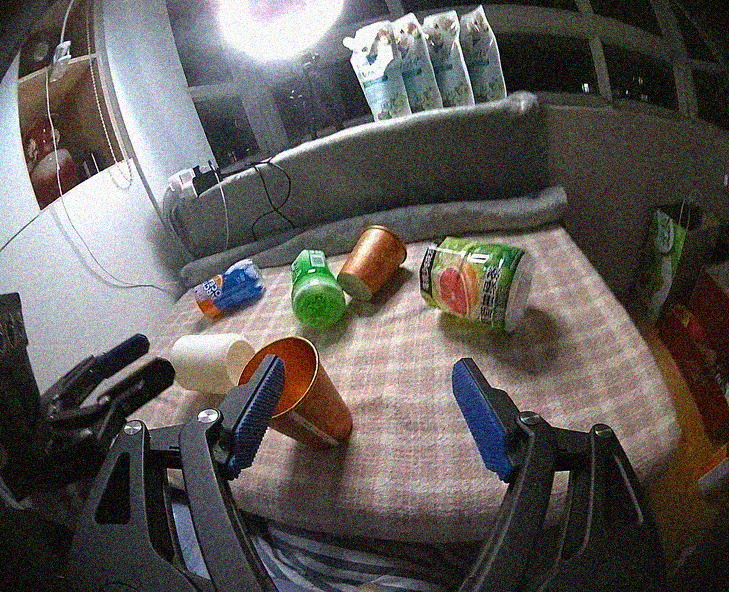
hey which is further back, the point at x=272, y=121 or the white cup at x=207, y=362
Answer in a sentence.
When the point at x=272, y=121 and the white cup at x=207, y=362 are compared by camera distance, the farther is the point at x=272, y=121.
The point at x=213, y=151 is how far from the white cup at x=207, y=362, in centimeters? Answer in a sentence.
The real-world distance between the white cup at x=207, y=362 and the point at x=213, y=151 is approximately 89.6 cm.
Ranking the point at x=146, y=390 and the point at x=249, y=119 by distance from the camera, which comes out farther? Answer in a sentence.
Between the point at x=146, y=390 and the point at x=249, y=119, the greater distance from the camera belongs to the point at x=249, y=119.
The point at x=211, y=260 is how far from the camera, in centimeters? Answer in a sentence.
The scene depth at the point at x=211, y=260 is 56.5 cm.
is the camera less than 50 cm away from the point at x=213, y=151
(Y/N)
N
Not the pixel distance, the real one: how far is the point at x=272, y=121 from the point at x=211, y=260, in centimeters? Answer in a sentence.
The segment joining the point at x=272, y=121 and the point at x=211, y=260 has a length of 85.8 cm.
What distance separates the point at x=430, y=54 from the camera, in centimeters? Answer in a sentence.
Measured from the camera, the point at x=430, y=54 is 38.8 cm away.
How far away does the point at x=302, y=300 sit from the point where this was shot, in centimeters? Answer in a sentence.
The camera sees the point at x=302, y=300 at a depth of 31.5 cm.
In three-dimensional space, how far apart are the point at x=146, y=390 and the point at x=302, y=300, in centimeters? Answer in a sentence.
The real-world distance between the point at x=146, y=390 and the point at x=302, y=300 is approximately 21.7 cm.
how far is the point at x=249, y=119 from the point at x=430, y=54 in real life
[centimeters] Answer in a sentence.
Measured point to point, the point at x=430, y=54 and the point at x=249, y=119 are 94.9 cm apart.
